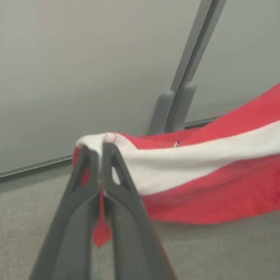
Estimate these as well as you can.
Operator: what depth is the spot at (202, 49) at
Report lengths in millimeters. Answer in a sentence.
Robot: I'd say 575 mm.
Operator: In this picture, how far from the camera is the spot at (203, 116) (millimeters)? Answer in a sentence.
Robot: The camera is 787 mm from the spot at (203, 116).
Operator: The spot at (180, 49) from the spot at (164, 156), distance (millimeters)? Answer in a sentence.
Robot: That's roughly 449 mm.
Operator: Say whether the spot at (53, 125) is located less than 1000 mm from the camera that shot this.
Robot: yep
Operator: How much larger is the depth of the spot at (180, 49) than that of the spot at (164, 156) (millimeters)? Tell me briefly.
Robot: 400 mm behind.
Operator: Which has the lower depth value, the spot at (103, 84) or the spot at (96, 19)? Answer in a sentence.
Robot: The nearer one is the spot at (96, 19).
